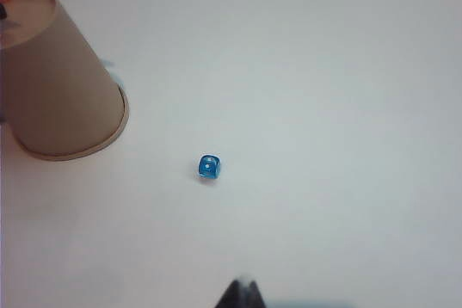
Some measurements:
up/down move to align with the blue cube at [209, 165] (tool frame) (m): down by 0.07
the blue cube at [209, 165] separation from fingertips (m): 0.16
